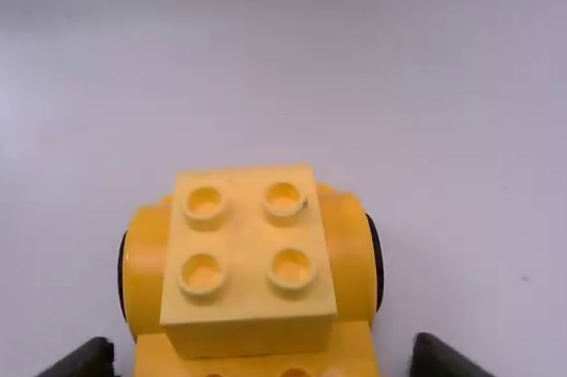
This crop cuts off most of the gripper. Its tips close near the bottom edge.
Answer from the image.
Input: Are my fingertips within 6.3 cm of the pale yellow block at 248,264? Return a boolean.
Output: true
